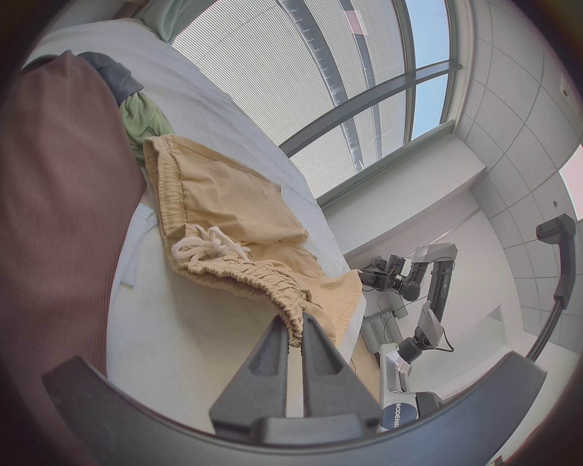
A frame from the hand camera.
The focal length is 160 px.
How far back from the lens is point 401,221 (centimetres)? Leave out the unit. 179.7
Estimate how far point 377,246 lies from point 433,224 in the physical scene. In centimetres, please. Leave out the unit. 103.9
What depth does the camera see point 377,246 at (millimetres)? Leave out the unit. 2377
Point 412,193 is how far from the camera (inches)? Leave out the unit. 68.8
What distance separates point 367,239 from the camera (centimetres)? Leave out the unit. 198.0
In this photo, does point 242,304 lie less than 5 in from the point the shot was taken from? No.
